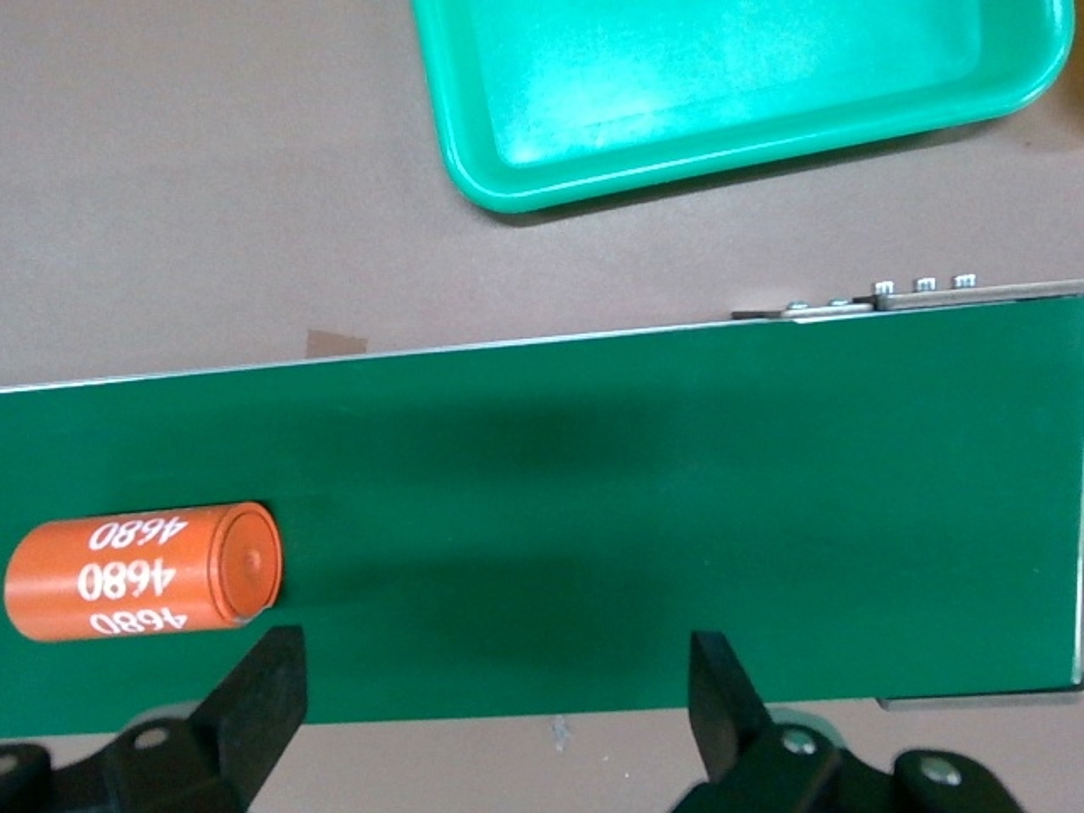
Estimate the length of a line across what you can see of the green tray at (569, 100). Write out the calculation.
Real size ≈ 23.6 cm
Opposite edges: (434, 105), (1022, 105)
Apparent size = 1022 - 434 = 588 px
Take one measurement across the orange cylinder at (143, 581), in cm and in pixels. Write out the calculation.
Real size ≈ 4.2 cm
Opposite edges: (137, 514), (148, 632)
Apparent size = sqrt((148 - 137)^2 + (632 - 514)^2) = 119 px
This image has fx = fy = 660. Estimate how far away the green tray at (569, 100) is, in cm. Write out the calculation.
Depth = focal length * real size / apparent size = 660 * 23.6 / 588 = 26.5 cm
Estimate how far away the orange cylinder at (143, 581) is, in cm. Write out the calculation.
Depth = focal length * real size / apparent size = 660 * 4.2 / 119 = 23.3 cm
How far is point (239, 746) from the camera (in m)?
0.118
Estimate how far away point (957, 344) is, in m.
0.231
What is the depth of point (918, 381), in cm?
23.4
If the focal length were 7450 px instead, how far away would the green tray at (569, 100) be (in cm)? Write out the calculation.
Depth = focal length * real size / apparent size = 7450 * 23.6 / 588 = 299.0 cm
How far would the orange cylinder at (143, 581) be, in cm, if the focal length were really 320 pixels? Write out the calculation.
Depth = focal length * real size / apparent size = 320 * 4.2 / 119 = 11.3 cm
